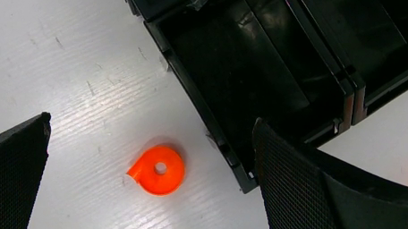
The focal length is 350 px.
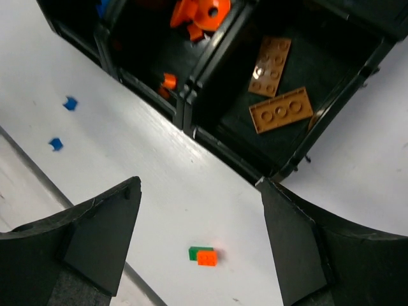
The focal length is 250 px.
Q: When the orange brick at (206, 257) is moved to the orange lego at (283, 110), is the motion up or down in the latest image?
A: up
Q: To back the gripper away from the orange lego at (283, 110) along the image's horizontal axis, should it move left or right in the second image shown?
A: left
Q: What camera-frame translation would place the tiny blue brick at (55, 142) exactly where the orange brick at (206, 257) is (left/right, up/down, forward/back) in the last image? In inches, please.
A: right by 9.6 inches, down by 5.9 inches, back by 3.2 inches
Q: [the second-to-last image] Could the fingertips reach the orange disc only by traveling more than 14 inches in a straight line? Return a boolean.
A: false
